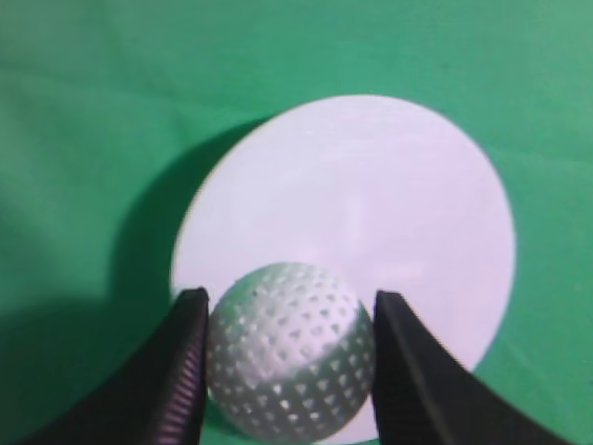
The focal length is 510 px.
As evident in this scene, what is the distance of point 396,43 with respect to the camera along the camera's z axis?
0.176 meters

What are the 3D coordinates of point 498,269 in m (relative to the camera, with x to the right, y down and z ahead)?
(0.070, 0.016, 0.184)

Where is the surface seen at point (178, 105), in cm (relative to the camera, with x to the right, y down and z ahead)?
(-4.0, -4.0, 17.3)

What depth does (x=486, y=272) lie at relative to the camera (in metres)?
0.183

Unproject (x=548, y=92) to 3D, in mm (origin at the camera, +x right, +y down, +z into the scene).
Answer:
(88, -45, 182)

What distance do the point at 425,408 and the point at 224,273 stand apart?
10.0cm

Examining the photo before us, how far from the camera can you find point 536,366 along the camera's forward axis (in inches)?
7.63

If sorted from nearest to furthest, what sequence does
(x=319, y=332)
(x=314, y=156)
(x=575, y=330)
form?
(x=319, y=332) → (x=314, y=156) → (x=575, y=330)

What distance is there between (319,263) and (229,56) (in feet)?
0.251

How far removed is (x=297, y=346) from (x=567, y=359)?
137mm

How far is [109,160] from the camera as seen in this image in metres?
0.173

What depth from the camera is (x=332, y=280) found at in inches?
4.42

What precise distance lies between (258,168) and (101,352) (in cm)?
8.5

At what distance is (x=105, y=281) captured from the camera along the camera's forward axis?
0.583 ft

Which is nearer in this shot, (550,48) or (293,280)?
(293,280)

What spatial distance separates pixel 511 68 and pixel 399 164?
0.054 m

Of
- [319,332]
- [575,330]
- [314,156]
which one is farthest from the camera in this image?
[575,330]

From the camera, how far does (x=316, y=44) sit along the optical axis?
6.85 inches

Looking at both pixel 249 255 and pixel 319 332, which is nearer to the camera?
pixel 319 332

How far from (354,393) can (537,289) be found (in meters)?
0.114

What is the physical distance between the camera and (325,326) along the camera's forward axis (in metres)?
0.104

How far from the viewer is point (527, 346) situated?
19.3cm
